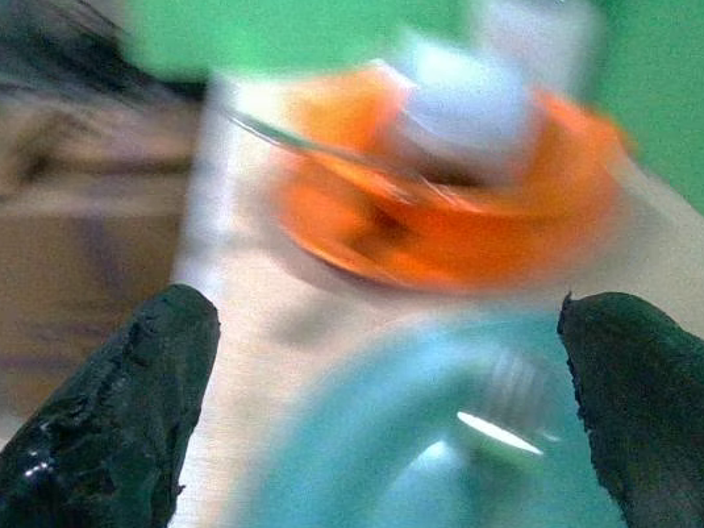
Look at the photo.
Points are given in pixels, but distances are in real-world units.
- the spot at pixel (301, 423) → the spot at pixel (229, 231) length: 0.172 m
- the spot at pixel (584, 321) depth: 0.094 m
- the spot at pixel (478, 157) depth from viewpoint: 0.303 m
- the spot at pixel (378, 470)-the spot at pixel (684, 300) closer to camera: the spot at pixel (378, 470)
